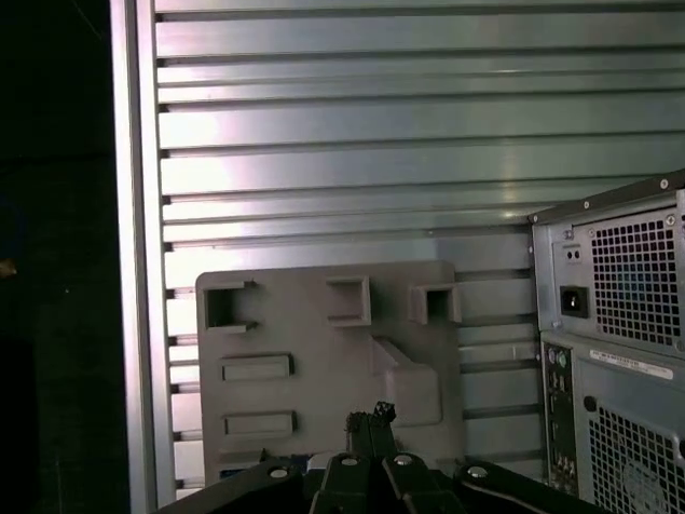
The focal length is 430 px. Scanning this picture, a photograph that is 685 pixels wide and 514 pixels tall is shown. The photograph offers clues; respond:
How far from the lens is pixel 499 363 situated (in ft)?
1.223

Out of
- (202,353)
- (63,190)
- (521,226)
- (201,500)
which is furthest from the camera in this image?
(63,190)

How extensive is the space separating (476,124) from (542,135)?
2.42 inches

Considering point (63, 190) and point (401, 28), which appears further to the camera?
point (63, 190)

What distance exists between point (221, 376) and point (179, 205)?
14.7cm

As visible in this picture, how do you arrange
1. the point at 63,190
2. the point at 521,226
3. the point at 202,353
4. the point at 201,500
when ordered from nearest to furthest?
1. the point at 201,500
2. the point at 202,353
3. the point at 521,226
4. the point at 63,190

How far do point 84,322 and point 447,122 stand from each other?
1129 mm

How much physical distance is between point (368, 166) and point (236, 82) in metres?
0.136

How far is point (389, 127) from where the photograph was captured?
0.375 metres

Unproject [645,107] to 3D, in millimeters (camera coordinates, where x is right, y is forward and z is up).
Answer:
(277, 389, 137)

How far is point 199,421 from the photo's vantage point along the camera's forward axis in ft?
1.161

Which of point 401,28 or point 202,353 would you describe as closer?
point 202,353

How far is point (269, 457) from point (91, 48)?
4.235ft

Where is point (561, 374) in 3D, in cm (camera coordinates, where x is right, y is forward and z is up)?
(17.3, 33.4, -9.3)

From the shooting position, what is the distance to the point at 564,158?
382 mm

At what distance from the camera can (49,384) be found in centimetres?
112.2

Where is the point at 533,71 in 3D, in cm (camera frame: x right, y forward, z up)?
(17.2, 38.5, 16.7)

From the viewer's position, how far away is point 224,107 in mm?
370

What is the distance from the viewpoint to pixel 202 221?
36.5 cm

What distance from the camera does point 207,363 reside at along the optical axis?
1.151ft

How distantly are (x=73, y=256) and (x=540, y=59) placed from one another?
1.195 metres

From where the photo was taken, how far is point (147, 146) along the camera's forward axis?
1.194 feet

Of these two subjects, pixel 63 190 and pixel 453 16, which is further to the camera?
pixel 63 190
